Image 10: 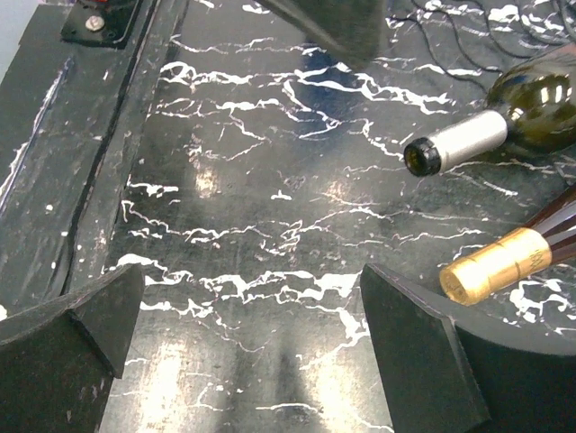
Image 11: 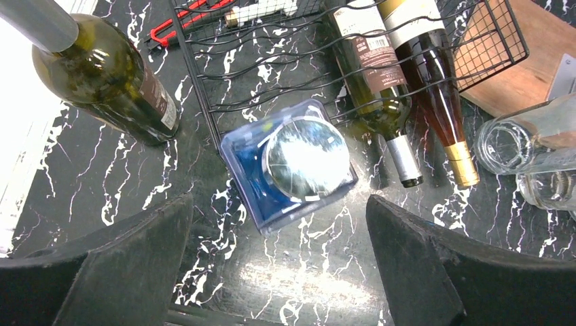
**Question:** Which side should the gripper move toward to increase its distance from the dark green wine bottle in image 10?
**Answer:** left

